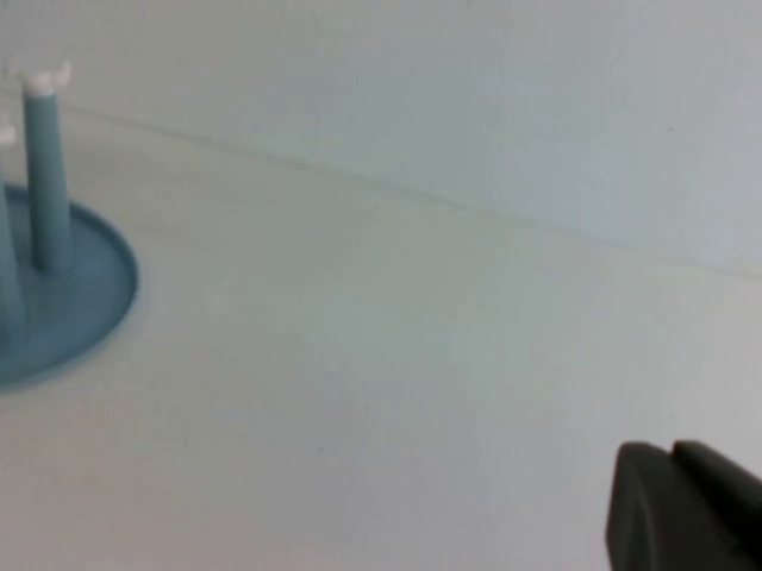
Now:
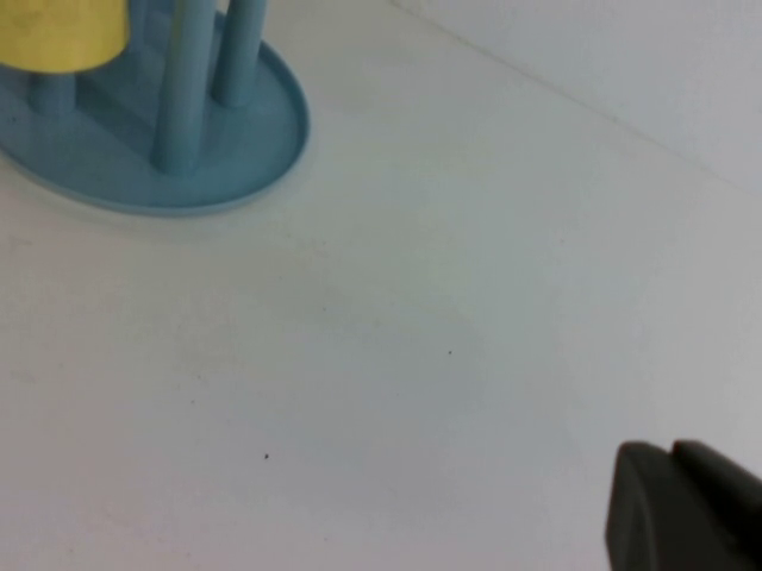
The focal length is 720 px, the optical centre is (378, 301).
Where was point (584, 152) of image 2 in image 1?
[409, 231]
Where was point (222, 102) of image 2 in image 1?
[45, 270]
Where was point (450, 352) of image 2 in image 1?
[318, 452]
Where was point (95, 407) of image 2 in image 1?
out of view
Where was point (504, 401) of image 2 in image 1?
[379, 485]
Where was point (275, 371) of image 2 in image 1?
[143, 522]
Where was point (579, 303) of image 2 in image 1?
[432, 371]
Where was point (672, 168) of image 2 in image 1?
[491, 226]
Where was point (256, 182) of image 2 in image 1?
[93, 338]
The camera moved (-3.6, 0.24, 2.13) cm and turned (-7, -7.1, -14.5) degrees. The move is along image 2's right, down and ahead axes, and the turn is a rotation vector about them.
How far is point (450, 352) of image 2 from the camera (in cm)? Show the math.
Match in image 1: (318, 452)
Lens distortion: small
Corrected for the turn = (318, 452) rotated by (7, 7.1, 14.5) degrees = (383, 354)
Parallax in x = 383 - 450 = -67 px
Pixels from centre = 383 - 378 = 5 px
Depth = (focal length * move right - pixels from centre * move ahead) / parallax = (720 * (-3.6) - 5 * 2.13) / (-67) = (-2592 - 10.65) / (-67) = -2602.65 / (-67) = 38.8 cm
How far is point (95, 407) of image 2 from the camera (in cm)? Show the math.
Match in image 1: out of view, so can't triangulate
Depth: about 30.9 cm
